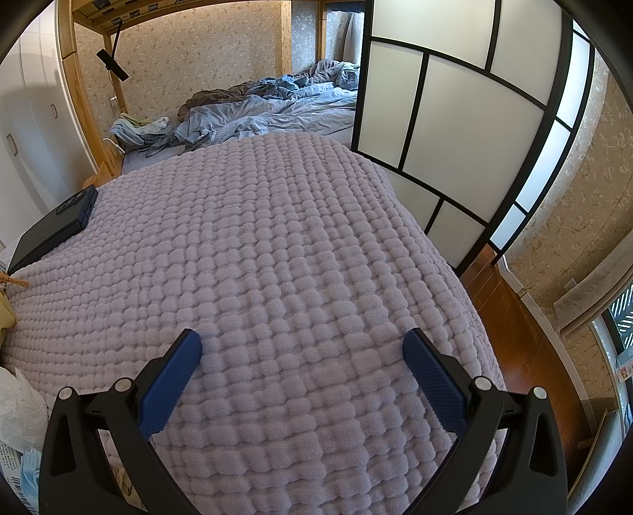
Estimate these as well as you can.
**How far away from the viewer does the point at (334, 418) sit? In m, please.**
About 0.10 meters.

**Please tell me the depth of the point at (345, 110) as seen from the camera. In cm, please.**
It's roughly 119 centimeters from the lens.

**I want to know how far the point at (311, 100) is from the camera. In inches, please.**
About 52 inches from the camera.

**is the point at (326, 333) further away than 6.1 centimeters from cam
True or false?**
true

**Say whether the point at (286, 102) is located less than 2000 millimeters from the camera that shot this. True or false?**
true

